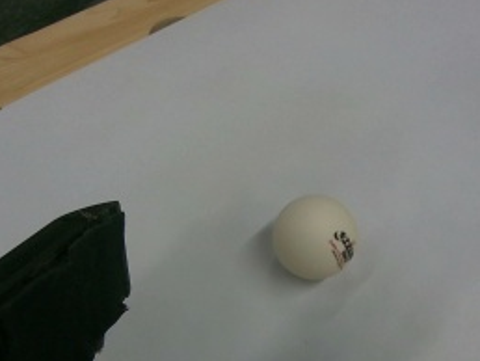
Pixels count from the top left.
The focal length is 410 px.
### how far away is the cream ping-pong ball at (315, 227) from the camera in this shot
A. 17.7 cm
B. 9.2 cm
A

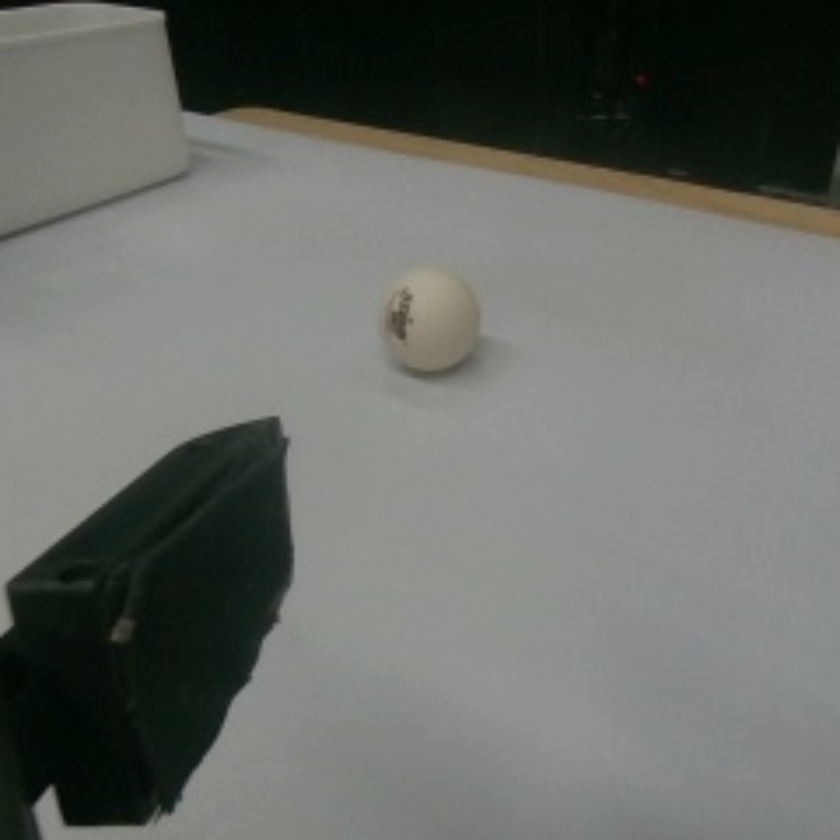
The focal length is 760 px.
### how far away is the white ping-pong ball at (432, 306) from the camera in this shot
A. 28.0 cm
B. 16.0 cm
A

